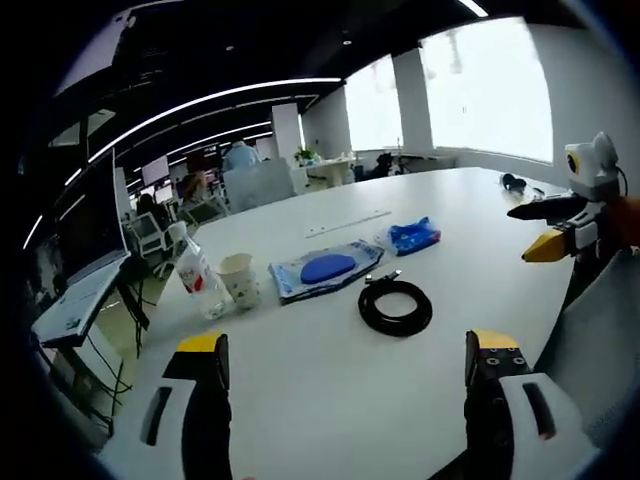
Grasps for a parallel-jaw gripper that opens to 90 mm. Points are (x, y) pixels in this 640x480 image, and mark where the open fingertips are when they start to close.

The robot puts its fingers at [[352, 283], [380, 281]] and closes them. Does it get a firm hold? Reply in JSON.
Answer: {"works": false, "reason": "off_balance"}

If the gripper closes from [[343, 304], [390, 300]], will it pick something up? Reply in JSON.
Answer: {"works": true}

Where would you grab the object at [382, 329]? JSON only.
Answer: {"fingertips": [[352, 303], [382, 304]]}

